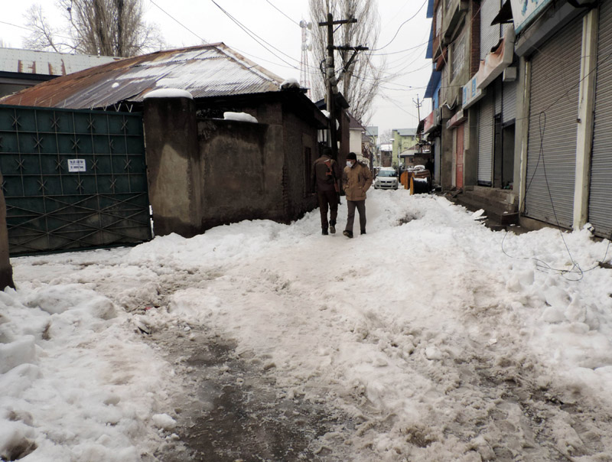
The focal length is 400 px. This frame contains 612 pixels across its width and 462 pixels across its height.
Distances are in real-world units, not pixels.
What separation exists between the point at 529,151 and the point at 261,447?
9261 mm

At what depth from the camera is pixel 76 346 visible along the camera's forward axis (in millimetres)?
3350

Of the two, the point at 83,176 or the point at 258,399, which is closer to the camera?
the point at 258,399

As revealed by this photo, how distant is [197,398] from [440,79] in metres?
29.2

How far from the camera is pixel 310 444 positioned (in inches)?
95.5

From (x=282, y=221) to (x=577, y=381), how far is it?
7.57 meters

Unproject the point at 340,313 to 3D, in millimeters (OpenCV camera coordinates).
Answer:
(375, 907, 4434)

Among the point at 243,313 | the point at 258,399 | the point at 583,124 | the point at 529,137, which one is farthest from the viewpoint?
the point at 529,137

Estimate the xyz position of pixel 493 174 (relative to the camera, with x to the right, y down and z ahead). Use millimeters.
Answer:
(6329, -1895, 13547)

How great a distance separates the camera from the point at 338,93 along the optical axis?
20109 millimetres

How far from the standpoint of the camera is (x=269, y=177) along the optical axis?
9.70 meters

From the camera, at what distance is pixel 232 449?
2373 mm

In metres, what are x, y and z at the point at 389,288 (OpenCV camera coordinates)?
(1.02, 0.71, 4.93)

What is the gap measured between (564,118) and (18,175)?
9941mm

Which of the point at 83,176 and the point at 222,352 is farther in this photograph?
the point at 83,176

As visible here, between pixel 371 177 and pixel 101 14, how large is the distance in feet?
87.1

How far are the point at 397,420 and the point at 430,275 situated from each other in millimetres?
2751

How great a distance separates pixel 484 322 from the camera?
4.01 m

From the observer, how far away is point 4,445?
1940 mm

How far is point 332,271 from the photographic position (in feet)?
19.5

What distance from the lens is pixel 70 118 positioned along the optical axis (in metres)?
7.35

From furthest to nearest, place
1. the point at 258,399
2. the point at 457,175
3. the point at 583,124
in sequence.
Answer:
the point at 457,175 > the point at 583,124 > the point at 258,399

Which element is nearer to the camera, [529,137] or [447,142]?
[529,137]
